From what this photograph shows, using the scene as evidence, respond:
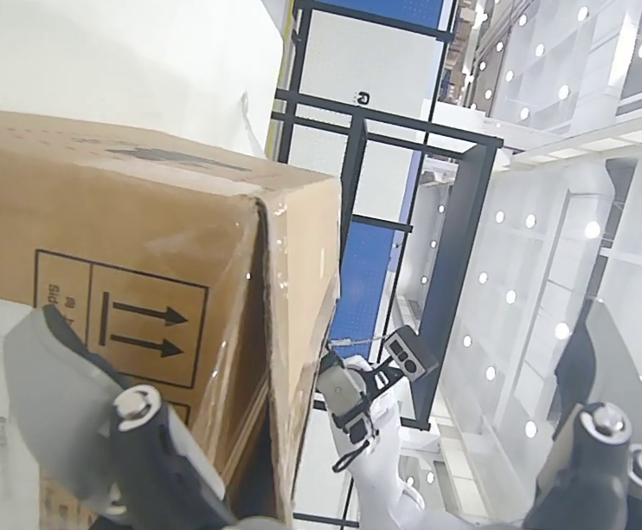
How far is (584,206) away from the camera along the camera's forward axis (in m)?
5.62

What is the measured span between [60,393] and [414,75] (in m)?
3.24

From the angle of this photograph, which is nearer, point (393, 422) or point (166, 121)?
point (166, 121)

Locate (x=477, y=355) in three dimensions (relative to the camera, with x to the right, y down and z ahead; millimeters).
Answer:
(2581, 1501, 6565)

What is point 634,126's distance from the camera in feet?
14.67

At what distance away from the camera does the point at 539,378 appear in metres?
5.67

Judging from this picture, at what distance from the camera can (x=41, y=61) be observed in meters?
0.24

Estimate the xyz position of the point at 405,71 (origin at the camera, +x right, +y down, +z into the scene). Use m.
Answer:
(0.596, -1.376, 2.936)

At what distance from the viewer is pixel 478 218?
1.01 m

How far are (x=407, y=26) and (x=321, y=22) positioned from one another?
1.965ft

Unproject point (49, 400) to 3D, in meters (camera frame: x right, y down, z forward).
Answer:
(-0.052, 0.026, 0.084)

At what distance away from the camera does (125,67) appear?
31.6 centimetres

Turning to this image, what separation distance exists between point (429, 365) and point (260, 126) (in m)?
0.47

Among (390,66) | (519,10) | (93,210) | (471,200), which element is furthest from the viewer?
(519,10)

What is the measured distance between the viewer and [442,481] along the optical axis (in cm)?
548.2

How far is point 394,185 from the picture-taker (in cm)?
307.4

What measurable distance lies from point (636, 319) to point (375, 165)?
4.37 metres

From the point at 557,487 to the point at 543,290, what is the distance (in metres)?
6.76

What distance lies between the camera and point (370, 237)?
3175 mm

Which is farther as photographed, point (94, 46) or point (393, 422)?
point (393, 422)

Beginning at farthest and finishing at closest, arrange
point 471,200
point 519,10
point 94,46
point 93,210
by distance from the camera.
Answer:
point 519,10 → point 471,200 → point 94,46 → point 93,210

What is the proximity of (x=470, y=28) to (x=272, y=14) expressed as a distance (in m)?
3.89

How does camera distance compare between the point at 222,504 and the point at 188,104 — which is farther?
the point at 188,104
